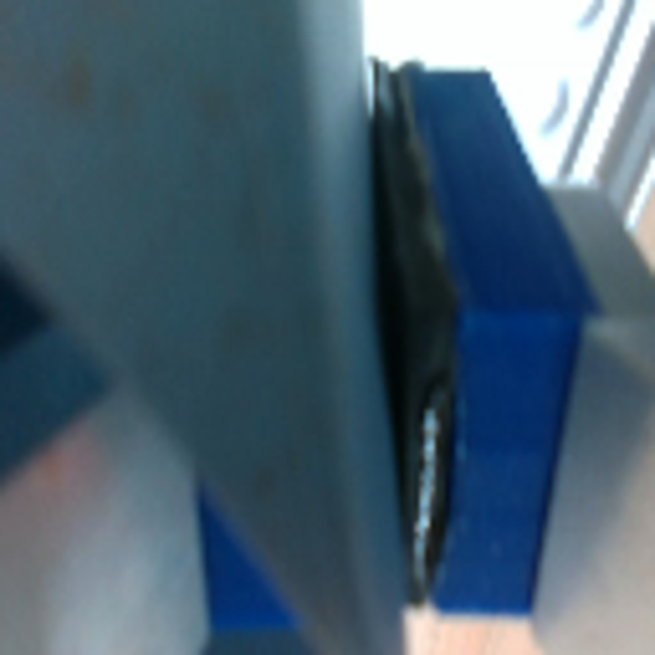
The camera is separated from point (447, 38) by 55.4 cm.
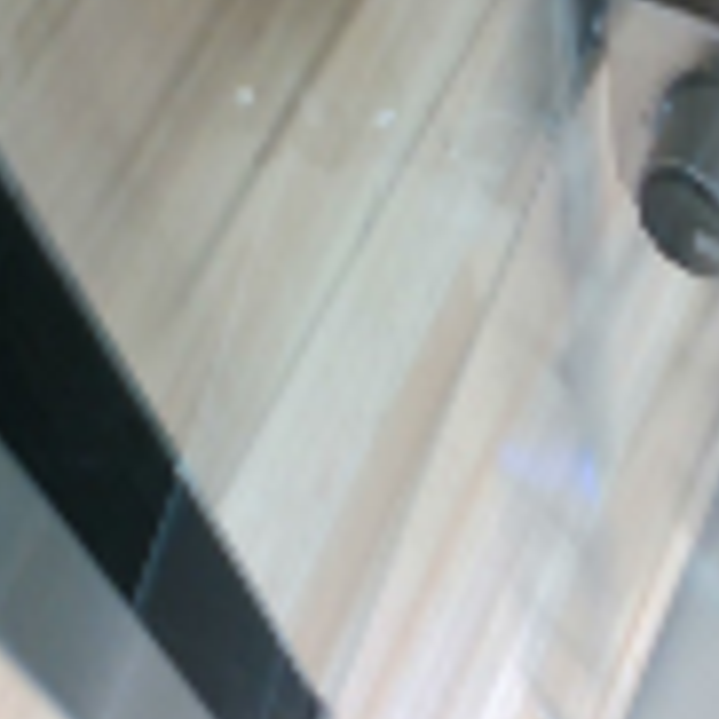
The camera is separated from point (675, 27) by 26.1 cm.
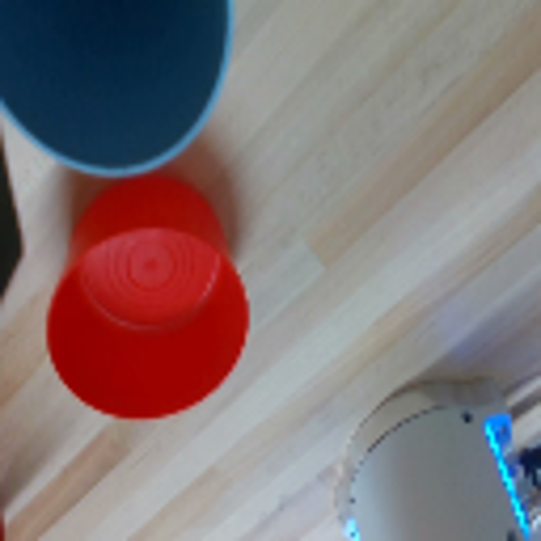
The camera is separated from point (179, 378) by 34.5 cm.
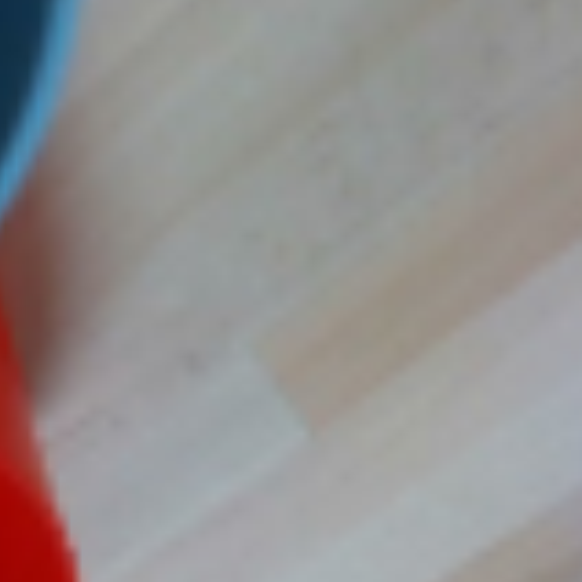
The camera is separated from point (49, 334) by 28.7 cm.
